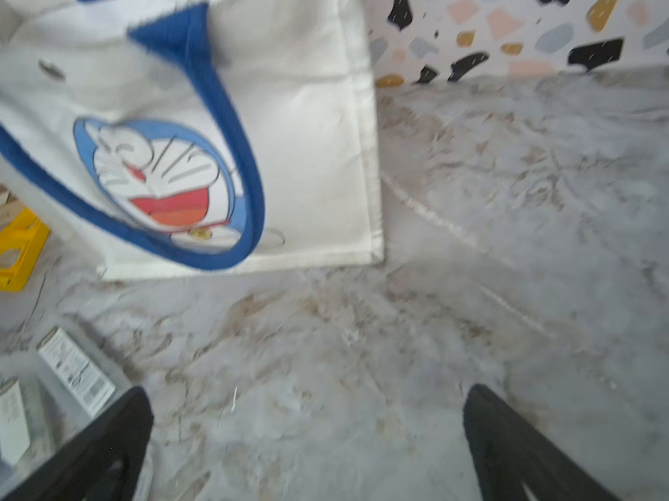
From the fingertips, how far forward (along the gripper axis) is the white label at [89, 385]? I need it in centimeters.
12.9 cm

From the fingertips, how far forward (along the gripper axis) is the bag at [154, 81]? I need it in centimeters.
12.3 cm

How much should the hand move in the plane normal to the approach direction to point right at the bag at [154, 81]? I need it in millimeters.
Left by 85 mm, then up by 72 mm

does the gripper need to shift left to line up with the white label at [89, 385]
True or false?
True

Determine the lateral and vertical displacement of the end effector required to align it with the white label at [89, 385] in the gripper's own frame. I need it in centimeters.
Left by 19.5 cm, then down by 16.2 cm

